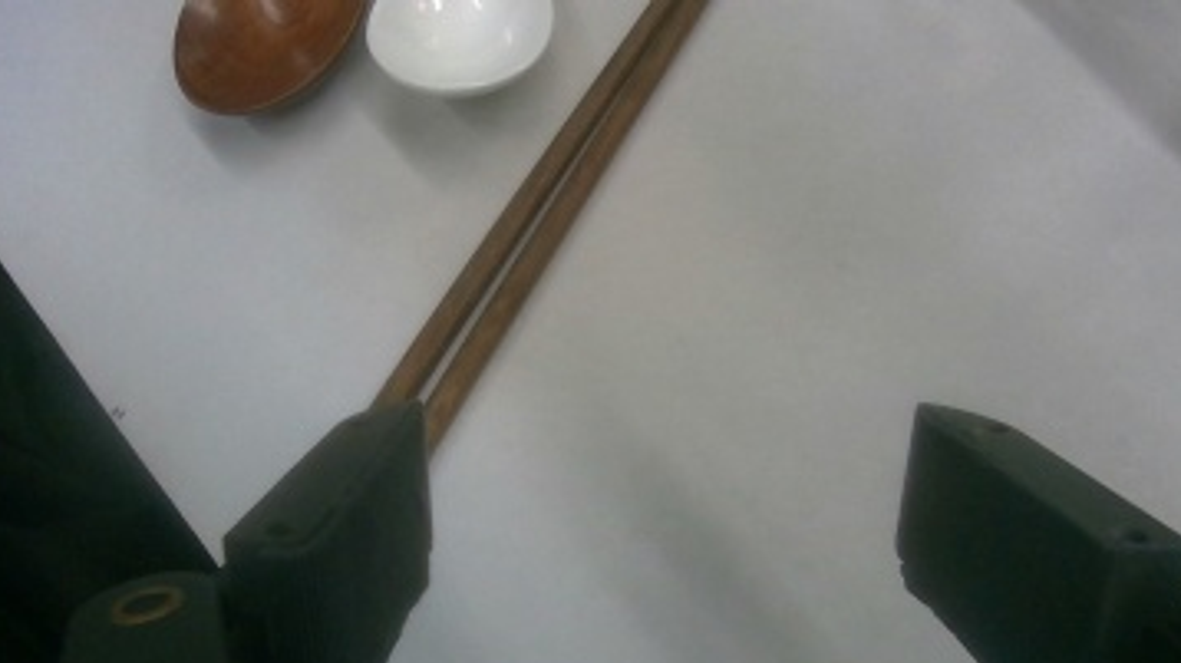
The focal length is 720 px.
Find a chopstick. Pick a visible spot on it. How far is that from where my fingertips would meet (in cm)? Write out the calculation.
Where the fingertips would meet: pixel (656, 437), depth ≈ 11.2 cm
Chopstick: pixel (555, 189), depth ≈ 17.6 cm
Forward = object depth − fingertip depth = 17.6 − 11.2 = 6.4 cm
Right of the fingertips ≈ -2.0 cm
Down from the fingertips ≈ -5.7 cm
Straight-line distance = √(forward² + right² + down²) = √(6.4² + (-2.0)² + (-5.7)²) = 8.8 cm
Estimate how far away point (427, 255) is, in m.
0.172
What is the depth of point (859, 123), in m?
0.179
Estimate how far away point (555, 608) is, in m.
0.158
